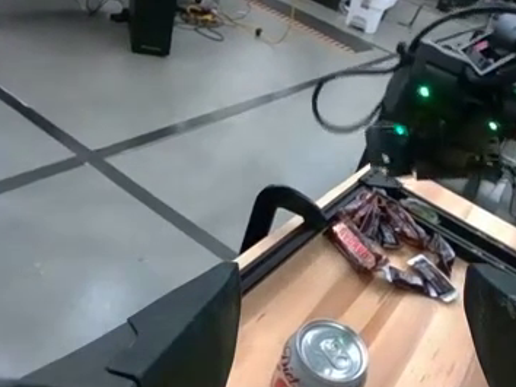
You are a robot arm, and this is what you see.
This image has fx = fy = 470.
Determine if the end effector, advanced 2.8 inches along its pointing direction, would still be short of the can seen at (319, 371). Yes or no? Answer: Yes.
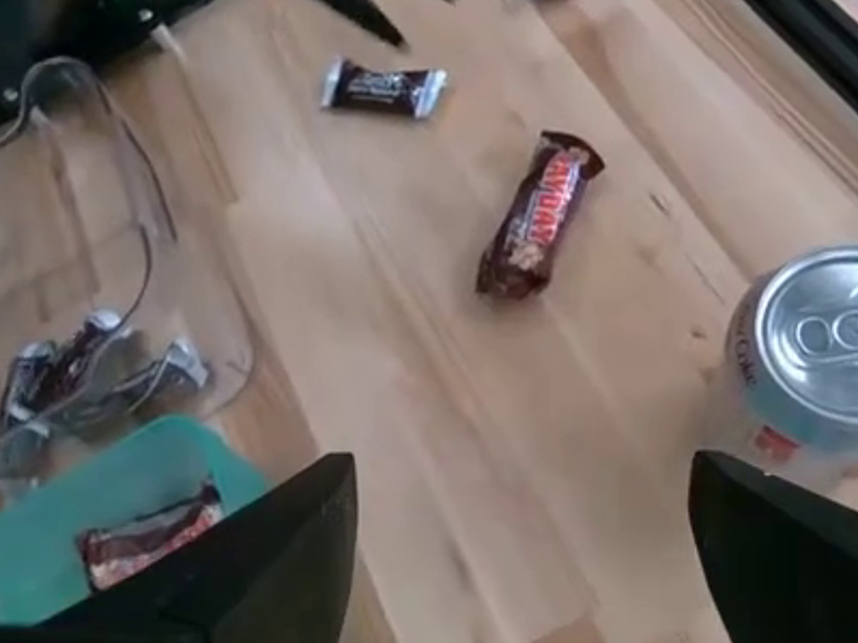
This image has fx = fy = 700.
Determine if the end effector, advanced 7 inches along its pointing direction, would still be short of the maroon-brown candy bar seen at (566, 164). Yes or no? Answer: Yes.
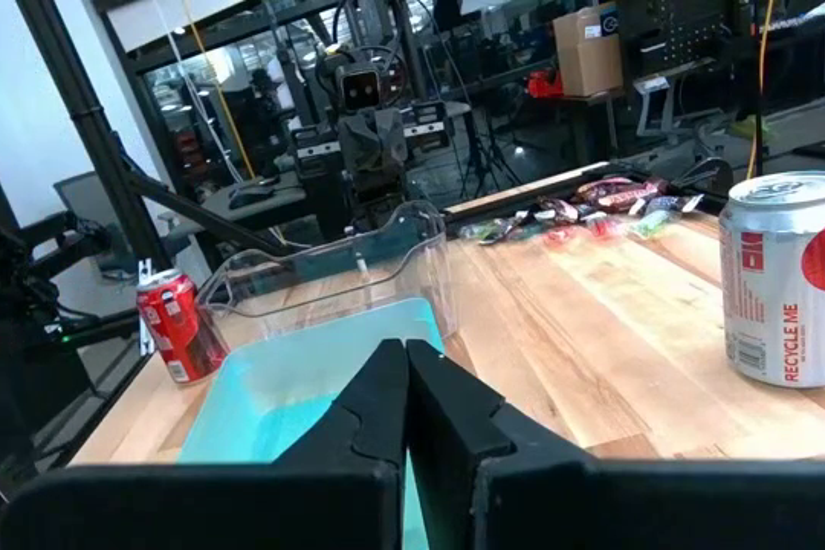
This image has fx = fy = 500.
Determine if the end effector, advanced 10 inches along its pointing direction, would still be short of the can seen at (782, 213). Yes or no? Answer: No.
